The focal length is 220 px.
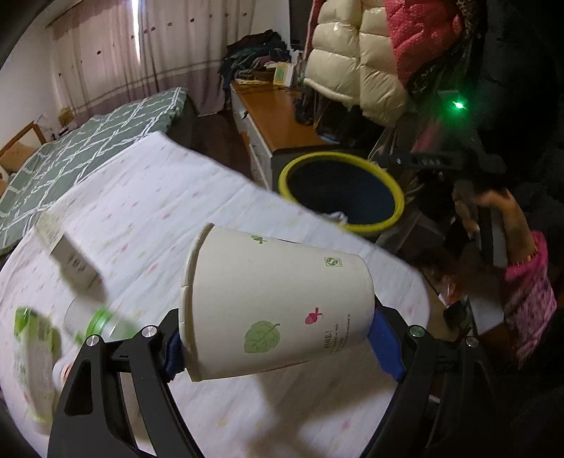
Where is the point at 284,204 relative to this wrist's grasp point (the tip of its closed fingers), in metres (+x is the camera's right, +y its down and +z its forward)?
(0.007, -0.069, 0.129)

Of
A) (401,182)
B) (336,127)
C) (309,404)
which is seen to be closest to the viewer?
(309,404)

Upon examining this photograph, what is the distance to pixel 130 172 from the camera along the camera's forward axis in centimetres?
30.5

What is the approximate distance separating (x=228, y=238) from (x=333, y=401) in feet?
0.47

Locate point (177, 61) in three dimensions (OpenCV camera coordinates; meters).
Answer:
(-1.256, -2.098, 1.817)

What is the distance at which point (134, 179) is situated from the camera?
298mm

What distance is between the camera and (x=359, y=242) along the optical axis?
0.22 m

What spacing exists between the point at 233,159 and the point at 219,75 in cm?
143.0

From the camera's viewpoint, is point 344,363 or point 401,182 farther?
point 401,182

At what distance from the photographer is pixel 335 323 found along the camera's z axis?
86 millimetres

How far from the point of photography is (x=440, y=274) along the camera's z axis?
0.65m

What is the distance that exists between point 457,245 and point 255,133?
0.89 meters

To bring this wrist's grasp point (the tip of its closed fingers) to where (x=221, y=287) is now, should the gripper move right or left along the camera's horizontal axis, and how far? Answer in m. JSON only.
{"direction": "left", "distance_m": 0.022}

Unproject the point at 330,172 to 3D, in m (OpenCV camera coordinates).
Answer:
(0.113, -0.134, 0.459)

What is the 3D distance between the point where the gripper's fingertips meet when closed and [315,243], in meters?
0.10

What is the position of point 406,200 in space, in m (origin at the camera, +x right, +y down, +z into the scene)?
(0.349, -0.087, 0.521)

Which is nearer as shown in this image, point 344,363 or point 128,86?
point 344,363

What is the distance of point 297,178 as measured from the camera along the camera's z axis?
1.403 ft

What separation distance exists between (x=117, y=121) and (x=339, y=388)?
188.5 centimetres

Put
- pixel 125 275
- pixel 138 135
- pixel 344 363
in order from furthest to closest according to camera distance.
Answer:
1. pixel 138 135
2. pixel 125 275
3. pixel 344 363

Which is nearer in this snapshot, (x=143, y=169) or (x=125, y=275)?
(x=125, y=275)

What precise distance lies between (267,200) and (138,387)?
238 millimetres

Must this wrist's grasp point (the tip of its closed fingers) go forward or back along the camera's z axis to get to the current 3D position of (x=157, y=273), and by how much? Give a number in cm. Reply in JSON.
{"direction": "forward", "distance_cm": 6.3}

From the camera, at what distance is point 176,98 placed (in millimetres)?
1311

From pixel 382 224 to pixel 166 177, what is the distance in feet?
1.12

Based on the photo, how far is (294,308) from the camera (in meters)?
0.08

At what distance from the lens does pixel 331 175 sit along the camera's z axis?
0.46 meters
